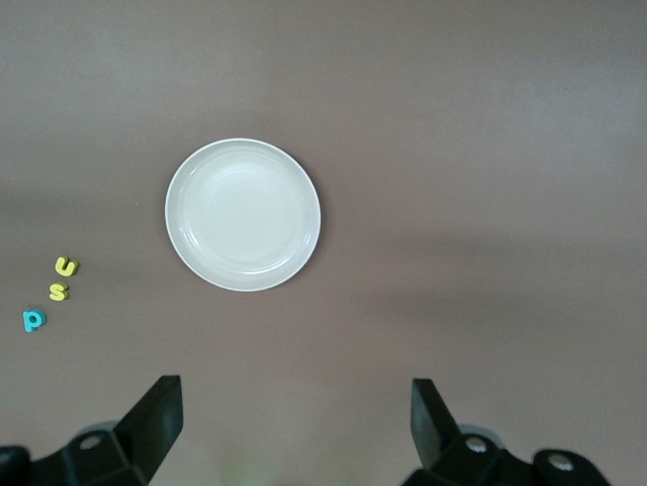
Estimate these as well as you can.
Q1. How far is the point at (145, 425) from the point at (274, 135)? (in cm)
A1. 42.8

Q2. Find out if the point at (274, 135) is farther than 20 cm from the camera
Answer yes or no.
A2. Yes

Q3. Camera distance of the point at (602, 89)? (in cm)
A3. 49.1

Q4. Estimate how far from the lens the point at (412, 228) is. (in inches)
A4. 21.0

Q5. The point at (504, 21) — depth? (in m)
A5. 0.471

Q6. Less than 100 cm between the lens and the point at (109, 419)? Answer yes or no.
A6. Yes

